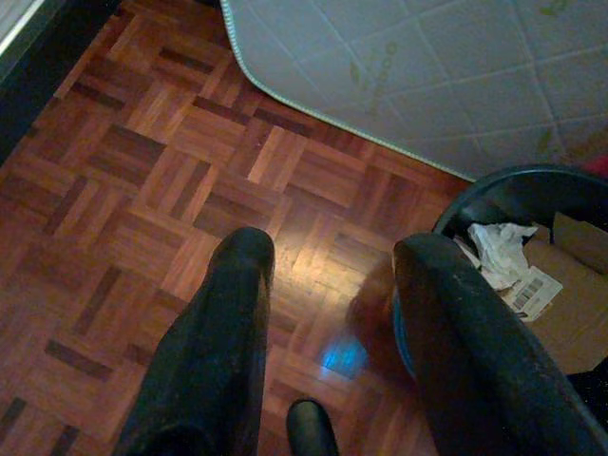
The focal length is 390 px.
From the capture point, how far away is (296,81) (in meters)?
0.661

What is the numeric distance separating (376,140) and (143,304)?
0.503 m

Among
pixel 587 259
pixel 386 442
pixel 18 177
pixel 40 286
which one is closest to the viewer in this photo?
pixel 587 259

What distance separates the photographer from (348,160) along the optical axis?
0.717m

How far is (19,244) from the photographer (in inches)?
26.70

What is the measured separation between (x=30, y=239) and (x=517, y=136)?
81.8 cm

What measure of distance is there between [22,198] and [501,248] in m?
0.812

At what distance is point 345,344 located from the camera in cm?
63.5

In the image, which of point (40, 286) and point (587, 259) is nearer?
point (587, 259)

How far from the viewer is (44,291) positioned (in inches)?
25.80

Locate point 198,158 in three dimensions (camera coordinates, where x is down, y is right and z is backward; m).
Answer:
(-0.126, -0.203, -0.721)

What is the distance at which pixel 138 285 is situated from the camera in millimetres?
658

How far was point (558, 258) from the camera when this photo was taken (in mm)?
498

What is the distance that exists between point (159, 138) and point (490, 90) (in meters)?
0.570

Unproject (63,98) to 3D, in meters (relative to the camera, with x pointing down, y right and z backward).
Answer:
(-0.251, -0.481, -0.756)

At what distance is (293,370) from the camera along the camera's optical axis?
624 millimetres

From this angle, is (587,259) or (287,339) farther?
(287,339)

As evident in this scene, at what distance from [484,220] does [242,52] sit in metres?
0.469

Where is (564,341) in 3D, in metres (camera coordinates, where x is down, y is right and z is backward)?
(0.139, 0.310, -0.460)

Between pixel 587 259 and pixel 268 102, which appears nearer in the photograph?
pixel 587 259

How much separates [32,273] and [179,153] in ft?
1.071

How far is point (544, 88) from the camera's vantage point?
0.464 m

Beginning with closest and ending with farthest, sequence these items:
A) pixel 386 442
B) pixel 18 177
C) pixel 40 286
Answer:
1. pixel 386 442
2. pixel 40 286
3. pixel 18 177
